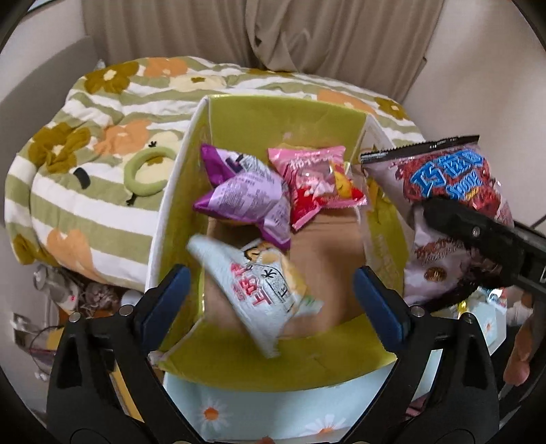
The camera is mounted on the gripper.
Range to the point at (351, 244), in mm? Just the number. 285
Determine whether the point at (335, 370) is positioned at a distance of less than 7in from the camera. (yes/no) Yes.
